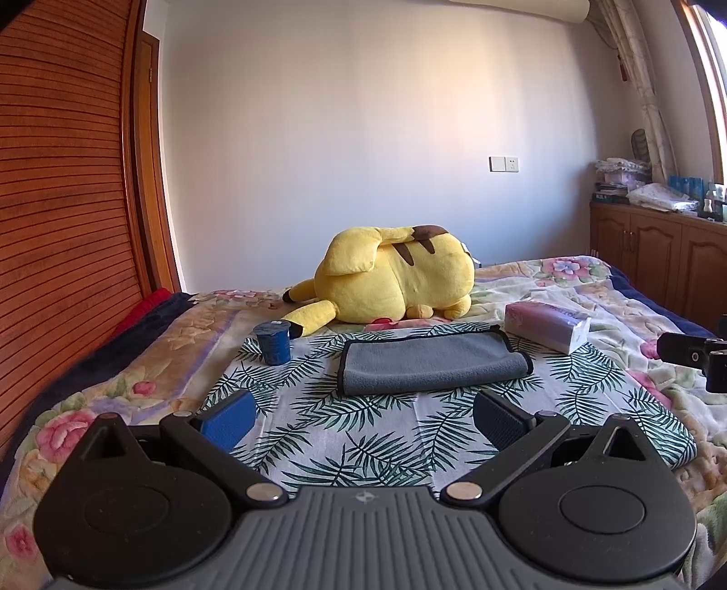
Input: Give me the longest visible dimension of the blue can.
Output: roughly 8.0 cm
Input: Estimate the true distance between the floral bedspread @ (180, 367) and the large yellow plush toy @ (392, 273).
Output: roughly 49.8 cm
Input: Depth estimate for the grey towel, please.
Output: roughly 52.4 cm
